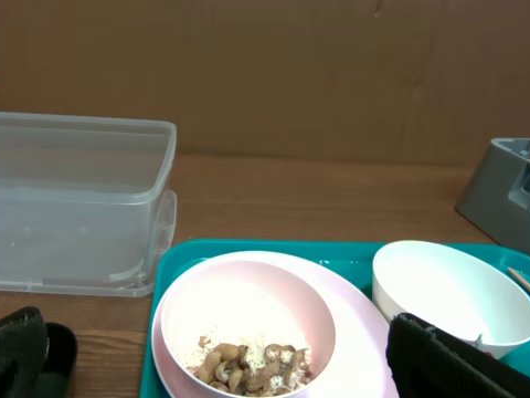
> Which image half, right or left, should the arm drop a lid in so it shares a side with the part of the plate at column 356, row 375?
Right.
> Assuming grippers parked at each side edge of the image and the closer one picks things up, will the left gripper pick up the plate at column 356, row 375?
No.
